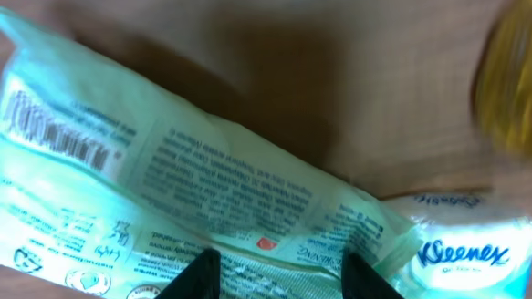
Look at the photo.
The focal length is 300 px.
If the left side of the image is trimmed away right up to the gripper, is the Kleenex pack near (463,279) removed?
no
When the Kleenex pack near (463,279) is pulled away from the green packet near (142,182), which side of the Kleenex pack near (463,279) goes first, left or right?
right
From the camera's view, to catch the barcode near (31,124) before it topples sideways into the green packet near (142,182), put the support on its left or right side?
right
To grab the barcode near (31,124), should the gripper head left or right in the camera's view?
left
